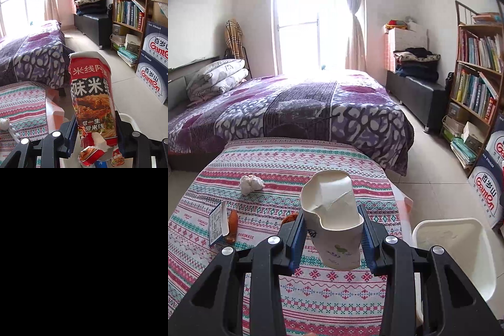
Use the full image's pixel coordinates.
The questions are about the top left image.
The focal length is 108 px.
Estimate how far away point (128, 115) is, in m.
0.305
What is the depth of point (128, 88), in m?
0.767
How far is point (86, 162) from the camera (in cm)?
6.6
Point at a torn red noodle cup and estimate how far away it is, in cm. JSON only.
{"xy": [93, 95], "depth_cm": 8.6}
